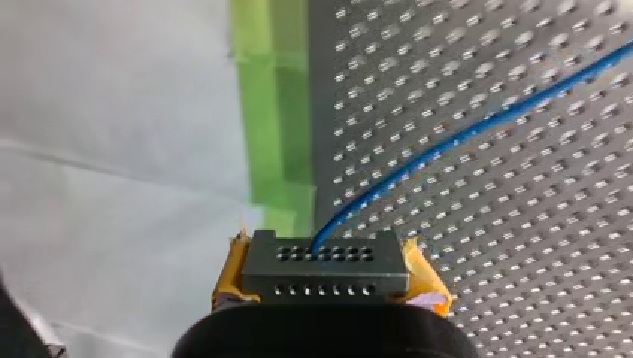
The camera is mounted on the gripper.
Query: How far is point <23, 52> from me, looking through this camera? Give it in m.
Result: 0.346 m, roughly.
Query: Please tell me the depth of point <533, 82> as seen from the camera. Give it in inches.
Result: About 11.1 in from the camera.
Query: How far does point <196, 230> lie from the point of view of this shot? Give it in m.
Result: Approximately 0.401 m.
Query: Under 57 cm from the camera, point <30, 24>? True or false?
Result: true
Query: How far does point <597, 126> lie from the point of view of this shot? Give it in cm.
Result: Estimated at 28.8 cm.
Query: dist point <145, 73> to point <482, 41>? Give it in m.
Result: That's roughly 0.234 m.
